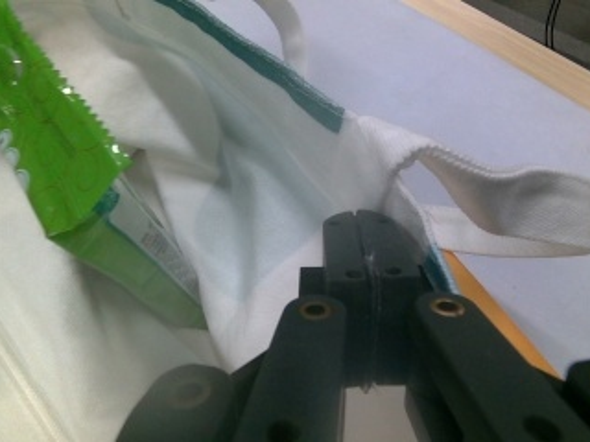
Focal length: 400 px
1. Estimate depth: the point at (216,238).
roughly 20.7 centimeters
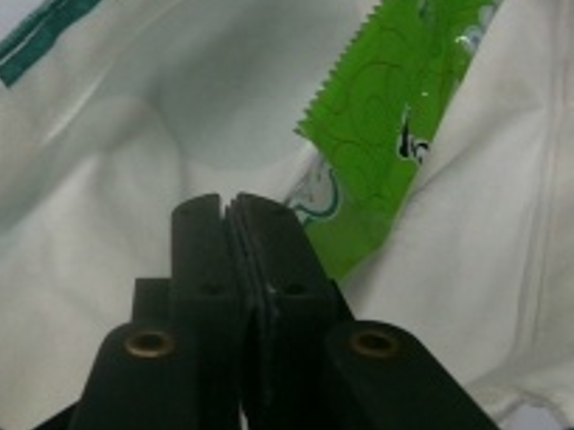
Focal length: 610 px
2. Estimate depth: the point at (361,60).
roughly 13.3 centimeters
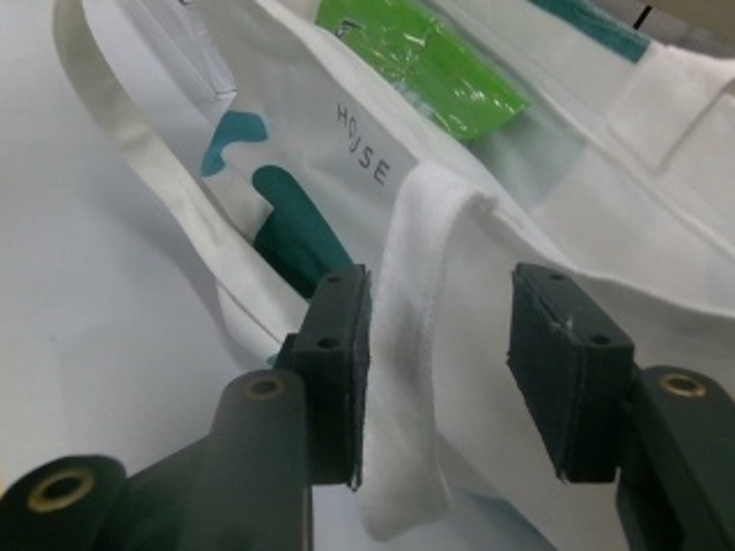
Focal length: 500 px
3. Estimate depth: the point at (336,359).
roughly 7.4 centimeters
